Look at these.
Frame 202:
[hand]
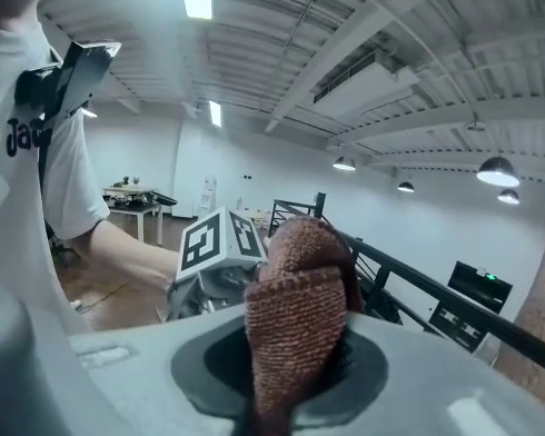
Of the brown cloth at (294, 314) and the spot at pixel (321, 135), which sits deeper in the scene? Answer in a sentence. The spot at pixel (321, 135) sits farther back.
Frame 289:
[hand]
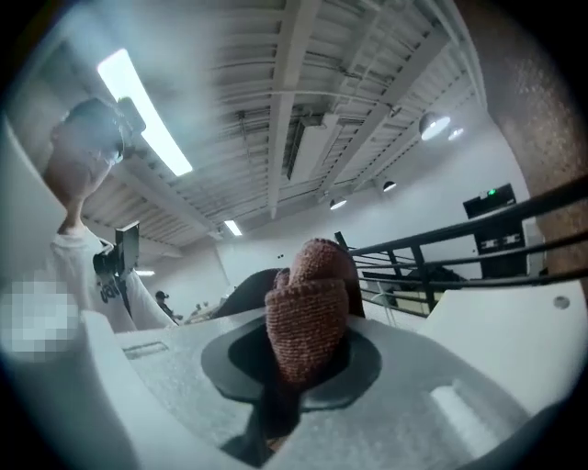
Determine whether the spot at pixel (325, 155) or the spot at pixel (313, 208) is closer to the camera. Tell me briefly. The spot at pixel (325, 155), it seems.
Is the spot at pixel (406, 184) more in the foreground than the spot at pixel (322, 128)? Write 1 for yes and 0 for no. 0
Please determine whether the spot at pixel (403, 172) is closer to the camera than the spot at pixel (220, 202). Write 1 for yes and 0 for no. 0
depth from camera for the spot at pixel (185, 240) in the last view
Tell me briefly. About 3.89 m from the camera.
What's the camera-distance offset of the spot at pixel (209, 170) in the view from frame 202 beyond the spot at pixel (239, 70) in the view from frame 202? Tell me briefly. About 2.14 m further away.
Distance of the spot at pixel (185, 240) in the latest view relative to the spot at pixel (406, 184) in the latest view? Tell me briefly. Best guess: 8.29 m.
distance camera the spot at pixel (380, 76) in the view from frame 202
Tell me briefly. Roughly 1.23 m from the viewpoint.
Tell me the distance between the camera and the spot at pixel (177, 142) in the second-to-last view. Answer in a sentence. That's 3.91 m.
